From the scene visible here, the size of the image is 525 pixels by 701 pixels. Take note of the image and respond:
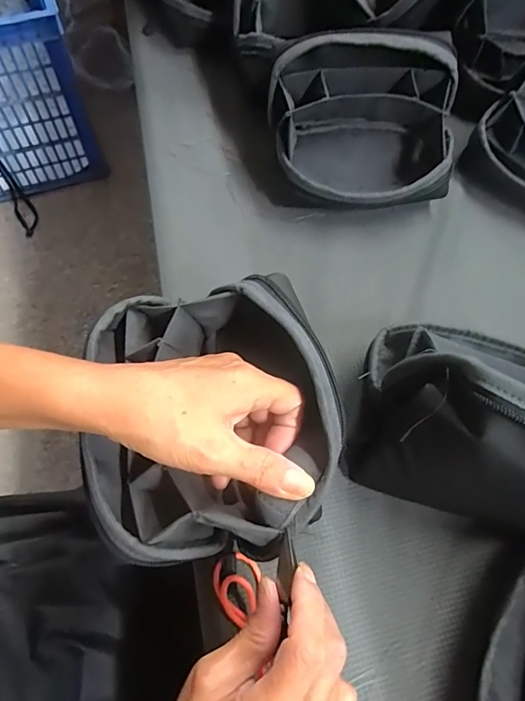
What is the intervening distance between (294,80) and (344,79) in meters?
0.05

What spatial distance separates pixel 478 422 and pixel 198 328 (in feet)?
0.60

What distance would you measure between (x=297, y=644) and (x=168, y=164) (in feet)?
1.42

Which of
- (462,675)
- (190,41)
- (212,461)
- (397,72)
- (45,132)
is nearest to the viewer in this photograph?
(212,461)

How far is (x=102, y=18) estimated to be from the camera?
1.71 meters

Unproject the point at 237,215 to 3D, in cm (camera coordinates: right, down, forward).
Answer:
(-2.5, -13.3, 43.7)

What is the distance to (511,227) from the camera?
0.46 m

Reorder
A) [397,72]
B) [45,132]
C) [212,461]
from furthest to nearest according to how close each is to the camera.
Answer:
[45,132]
[397,72]
[212,461]

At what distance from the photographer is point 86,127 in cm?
148.2

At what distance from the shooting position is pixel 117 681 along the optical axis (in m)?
0.37

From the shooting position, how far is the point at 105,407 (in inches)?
8.08

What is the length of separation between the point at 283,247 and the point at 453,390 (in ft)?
0.78

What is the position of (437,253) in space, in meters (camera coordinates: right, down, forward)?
(0.170, -0.094, 0.431)

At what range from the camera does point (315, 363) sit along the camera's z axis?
23.8 centimetres

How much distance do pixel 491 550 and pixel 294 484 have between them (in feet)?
0.58

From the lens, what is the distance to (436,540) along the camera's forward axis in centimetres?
30.8

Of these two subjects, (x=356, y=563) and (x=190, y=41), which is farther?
(x=190, y=41)

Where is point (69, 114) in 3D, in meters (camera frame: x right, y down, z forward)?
(-0.618, -0.757, 1.423)

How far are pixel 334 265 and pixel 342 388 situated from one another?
12.7cm

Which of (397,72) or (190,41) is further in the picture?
(190,41)

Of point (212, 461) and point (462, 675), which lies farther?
point (462, 675)

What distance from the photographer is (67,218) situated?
1.52 m

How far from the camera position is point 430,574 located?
299mm
